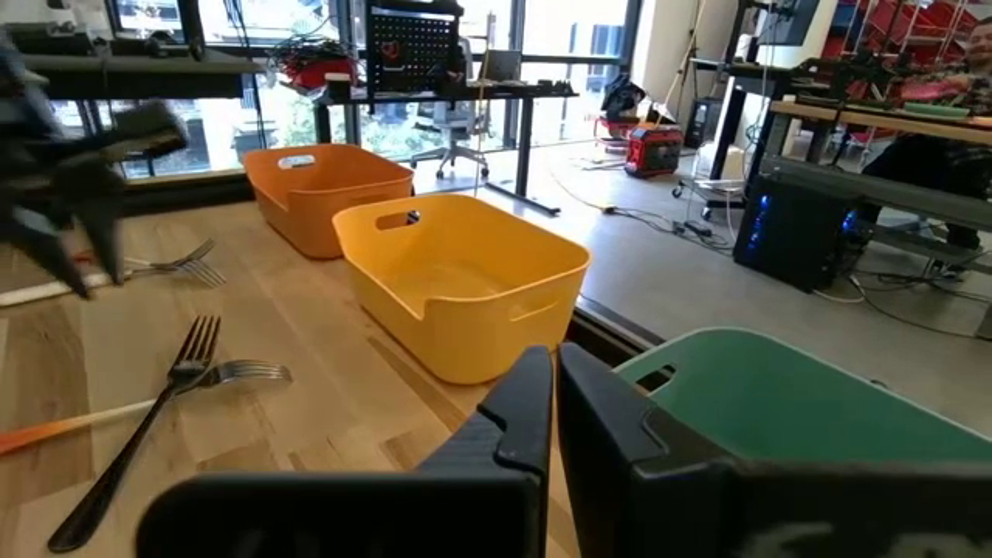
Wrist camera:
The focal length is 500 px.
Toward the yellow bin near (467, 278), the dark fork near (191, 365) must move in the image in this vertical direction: up.
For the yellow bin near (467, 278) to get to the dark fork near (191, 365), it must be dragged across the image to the left.
